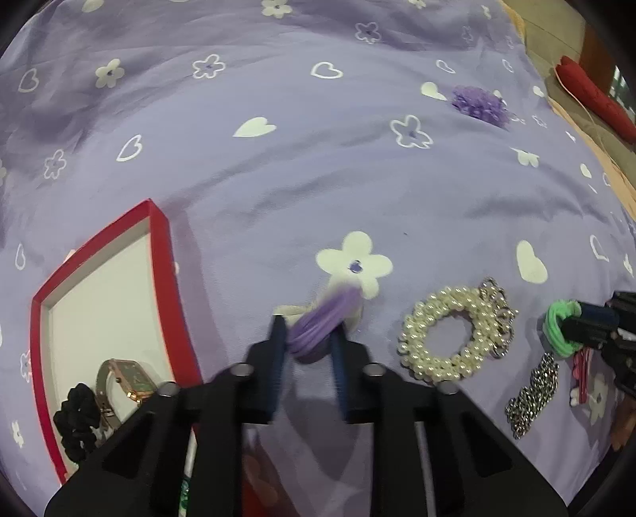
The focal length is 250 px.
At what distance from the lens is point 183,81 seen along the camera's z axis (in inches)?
8.40

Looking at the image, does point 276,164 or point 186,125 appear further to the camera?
point 186,125

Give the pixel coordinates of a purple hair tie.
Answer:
(322, 324)

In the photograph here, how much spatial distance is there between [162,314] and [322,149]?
161 mm

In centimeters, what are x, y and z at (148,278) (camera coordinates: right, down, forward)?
(-11.6, 1.2, 15.4)

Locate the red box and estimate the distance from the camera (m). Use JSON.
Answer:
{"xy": [161, 255], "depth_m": 0.141}

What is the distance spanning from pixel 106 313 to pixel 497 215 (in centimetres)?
32.0

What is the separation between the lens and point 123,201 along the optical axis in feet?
0.573

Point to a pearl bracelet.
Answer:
[449, 334]

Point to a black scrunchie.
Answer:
(78, 418)

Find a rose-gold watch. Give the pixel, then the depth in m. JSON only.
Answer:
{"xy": [129, 378], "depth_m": 0.106}

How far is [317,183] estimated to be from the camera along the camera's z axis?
165 mm

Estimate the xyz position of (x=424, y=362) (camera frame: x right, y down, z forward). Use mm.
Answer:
(59, 51, 107)

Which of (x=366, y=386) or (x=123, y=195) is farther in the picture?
(x=123, y=195)

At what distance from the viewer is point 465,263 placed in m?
0.136

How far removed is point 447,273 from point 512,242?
0.242 ft

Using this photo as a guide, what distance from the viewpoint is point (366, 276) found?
0.454 feet

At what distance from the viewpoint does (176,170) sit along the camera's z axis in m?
0.180

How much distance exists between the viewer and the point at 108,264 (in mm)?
165

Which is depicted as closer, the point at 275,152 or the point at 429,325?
the point at 429,325

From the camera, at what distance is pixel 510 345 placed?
11.0 centimetres

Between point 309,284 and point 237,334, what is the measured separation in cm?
5.0
